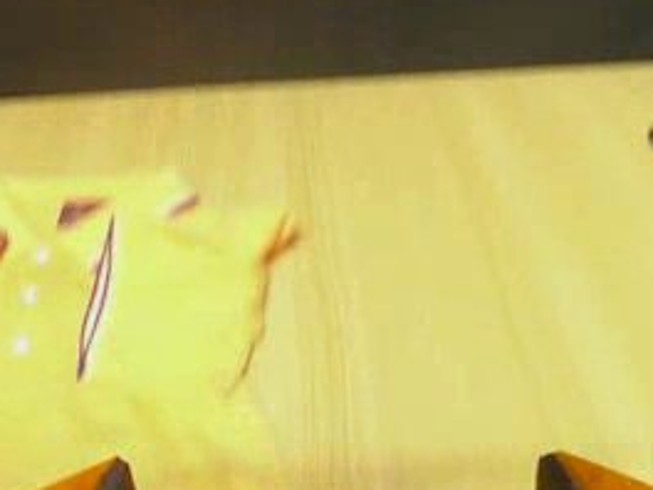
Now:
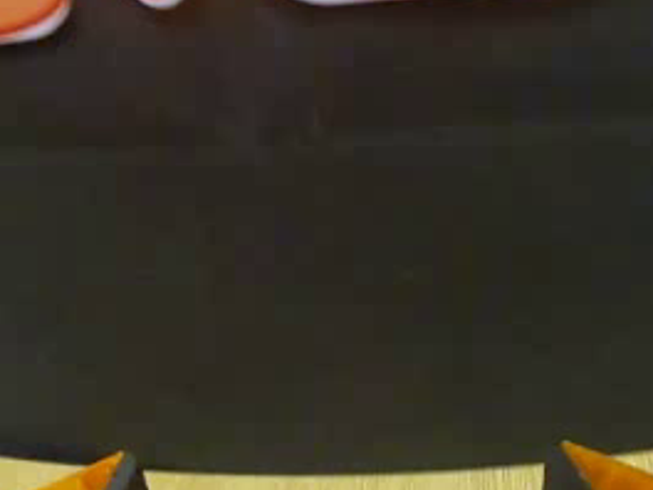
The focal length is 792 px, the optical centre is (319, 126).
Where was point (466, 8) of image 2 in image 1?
out of view
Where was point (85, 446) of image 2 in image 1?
out of view
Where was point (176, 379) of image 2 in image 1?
out of view
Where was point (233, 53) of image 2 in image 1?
out of view
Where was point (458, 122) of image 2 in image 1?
out of view
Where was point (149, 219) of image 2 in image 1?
out of view
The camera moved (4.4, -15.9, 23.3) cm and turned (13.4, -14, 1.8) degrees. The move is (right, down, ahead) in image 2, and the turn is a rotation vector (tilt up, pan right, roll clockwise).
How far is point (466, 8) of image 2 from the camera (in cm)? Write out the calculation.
Same point in image 1: out of view, so can't triangulate
Depth ≈ 33.4 cm
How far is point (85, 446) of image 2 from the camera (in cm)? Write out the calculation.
Same point in image 1: out of view, so can't triangulate
Depth ≈ 53.3 cm
